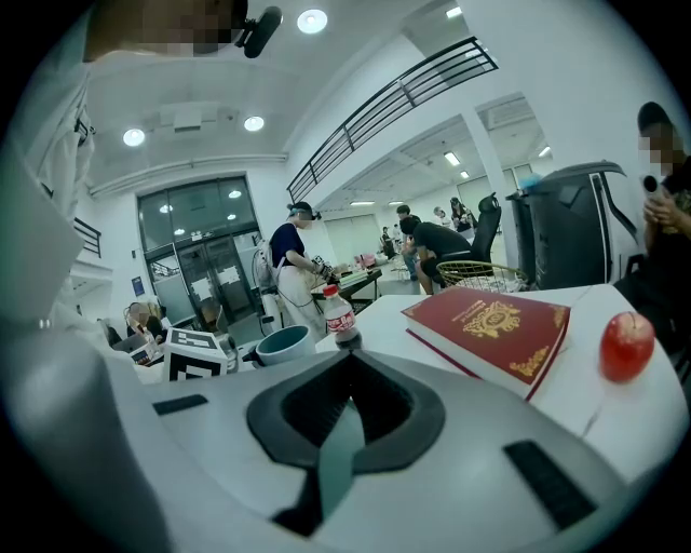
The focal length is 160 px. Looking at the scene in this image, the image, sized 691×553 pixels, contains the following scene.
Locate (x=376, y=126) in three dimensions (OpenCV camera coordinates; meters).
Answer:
(0.519, -2.879, 2.547)

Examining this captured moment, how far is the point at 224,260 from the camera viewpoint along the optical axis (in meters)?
4.147

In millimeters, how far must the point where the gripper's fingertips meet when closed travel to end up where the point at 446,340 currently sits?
203

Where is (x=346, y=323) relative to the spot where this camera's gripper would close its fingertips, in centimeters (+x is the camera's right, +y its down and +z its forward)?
(-0.1, 4.9, 21.9)

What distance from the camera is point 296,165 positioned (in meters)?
4.632

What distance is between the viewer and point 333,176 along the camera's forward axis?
3.593 meters

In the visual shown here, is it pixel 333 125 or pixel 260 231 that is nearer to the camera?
pixel 333 125

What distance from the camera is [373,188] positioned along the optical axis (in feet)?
14.816

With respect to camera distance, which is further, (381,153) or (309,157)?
(309,157)

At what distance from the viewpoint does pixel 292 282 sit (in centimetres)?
123.2

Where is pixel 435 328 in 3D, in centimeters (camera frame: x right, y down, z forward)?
(14.7, 9.5, 25.3)

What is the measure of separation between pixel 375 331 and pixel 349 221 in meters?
6.793

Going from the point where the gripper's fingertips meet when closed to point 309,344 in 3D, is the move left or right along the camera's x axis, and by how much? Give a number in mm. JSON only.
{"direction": "left", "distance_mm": 51}

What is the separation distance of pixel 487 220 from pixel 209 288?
19.648ft

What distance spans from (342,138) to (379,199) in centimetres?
284.8

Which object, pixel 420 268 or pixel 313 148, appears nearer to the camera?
pixel 420 268

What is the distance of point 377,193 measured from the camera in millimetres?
5106

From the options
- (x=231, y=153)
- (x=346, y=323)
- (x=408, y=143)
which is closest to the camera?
(x=346, y=323)

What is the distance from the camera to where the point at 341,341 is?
338mm

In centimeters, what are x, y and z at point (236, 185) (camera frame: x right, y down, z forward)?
(-375.9, -294.6, 441.9)

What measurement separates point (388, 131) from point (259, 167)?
4539 millimetres

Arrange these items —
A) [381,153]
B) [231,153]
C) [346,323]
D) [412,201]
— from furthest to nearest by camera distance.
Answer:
1. [412,201]
2. [231,153]
3. [381,153]
4. [346,323]

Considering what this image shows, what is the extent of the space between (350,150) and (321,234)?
3426 mm

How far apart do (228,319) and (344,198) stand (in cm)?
503.8

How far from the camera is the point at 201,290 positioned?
367.8 centimetres

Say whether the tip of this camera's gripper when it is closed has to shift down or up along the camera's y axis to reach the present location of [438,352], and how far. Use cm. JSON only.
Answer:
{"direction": "down", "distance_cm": 9.0}

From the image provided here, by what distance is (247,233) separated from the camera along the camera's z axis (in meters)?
4.657
